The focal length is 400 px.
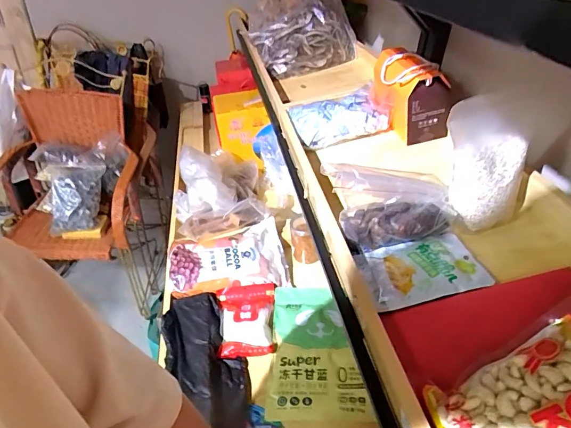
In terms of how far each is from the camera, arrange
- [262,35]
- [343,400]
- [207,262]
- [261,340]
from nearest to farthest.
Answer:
[343,400], [261,340], [207,262], [262,35]

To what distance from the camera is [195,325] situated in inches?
36.16

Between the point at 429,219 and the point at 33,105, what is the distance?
1620mm

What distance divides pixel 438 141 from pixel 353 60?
1.861 ft

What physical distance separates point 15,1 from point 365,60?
5.622 feet

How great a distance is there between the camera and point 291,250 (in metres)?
1.149

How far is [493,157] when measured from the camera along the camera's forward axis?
20.79 inches

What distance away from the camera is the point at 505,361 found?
1.170 ft

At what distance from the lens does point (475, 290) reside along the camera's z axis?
1.633 feet

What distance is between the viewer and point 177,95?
78.87 inches

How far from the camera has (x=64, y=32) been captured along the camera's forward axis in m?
1.878

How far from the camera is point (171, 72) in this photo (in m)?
2.165

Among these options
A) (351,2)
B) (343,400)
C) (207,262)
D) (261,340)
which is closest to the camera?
(343,400)

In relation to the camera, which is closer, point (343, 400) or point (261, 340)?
point (343, 400)

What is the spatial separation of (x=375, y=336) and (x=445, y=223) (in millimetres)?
209

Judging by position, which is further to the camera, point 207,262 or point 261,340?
point 207,262

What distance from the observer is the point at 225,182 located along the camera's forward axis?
123.0 centimetres

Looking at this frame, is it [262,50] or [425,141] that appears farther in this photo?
[262,50]

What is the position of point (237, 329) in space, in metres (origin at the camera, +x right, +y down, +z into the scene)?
(-0.110, 0.267, 0.923)

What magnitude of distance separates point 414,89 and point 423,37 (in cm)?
25.3

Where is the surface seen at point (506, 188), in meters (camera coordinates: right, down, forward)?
(0.306, -0.035, 0.553)

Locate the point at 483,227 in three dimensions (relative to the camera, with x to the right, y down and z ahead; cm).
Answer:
(29.2, 1.9, 58.8)

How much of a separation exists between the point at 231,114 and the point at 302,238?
1.832 feet
